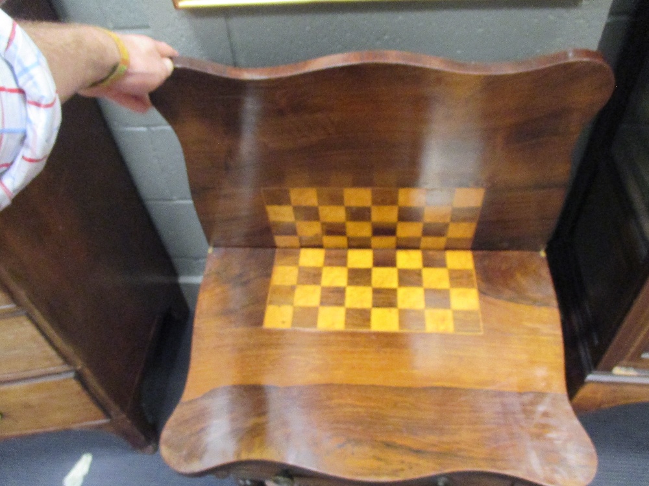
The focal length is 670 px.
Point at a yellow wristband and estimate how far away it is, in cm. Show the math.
Position in the image: (119, 65)
Edges: (109, 85), (121, 39)
Size in pixels = sqrt((121 - 109)**2 + (85 - 39)**2) = 48 px
Actual size ~ 6.5 cm
Depth = focal length * actual size / size in pixels = 670 * 6.5 / 48 = 90.7 cm
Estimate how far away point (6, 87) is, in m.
0.696
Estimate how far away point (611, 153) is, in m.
1.213
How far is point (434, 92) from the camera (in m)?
0.919
